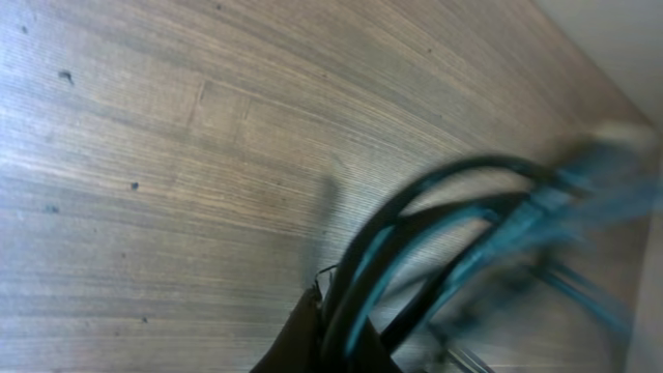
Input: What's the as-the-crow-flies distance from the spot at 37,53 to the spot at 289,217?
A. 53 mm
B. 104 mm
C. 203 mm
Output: C.
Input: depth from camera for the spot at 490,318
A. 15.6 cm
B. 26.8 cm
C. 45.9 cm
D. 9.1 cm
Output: C.
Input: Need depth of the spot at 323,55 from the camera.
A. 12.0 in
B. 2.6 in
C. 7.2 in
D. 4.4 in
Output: A.
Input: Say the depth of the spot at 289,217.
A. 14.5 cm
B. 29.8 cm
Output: B.
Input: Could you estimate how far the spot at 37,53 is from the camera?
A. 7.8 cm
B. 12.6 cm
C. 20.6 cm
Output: C.
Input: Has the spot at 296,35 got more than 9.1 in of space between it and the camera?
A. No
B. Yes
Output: B.
